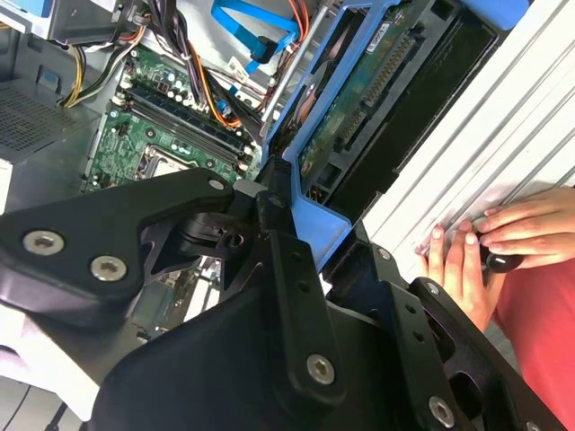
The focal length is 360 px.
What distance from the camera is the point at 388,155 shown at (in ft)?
0.384

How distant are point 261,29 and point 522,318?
0.659 meters

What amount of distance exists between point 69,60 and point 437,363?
0.450 metres

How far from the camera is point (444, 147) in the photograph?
0.430 metres

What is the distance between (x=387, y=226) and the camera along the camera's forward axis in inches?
19.19

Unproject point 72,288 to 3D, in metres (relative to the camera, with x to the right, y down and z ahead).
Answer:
(-0.038, 0.014, 0.063)

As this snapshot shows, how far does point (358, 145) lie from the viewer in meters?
0.120

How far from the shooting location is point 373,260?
0.401ft

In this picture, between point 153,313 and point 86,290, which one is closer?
point 86,290

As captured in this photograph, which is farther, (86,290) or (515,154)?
(515,154)

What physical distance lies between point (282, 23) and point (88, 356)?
276 mm

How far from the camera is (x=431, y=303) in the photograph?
11.5 centimetres

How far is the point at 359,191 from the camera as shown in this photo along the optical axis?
0.125 meters

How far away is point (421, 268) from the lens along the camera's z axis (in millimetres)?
497

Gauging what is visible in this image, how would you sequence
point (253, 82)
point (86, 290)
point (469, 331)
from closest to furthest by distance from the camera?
point (86, 290)
point (469, 331)
point (253, 82)

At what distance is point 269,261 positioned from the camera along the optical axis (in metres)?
0.090

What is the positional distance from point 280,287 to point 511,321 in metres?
0.770

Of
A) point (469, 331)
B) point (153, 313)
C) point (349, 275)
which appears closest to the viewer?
point (469, 331)

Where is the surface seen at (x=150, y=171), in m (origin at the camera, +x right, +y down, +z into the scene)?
(-0.163, -0.050, 0.428)

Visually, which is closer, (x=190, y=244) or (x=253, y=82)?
(x=190, y=244)

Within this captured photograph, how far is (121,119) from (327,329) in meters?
0.403

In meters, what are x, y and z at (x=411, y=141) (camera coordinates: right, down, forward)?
(0.040, -0.023, 0.114)

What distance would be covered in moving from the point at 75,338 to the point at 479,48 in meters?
0.122
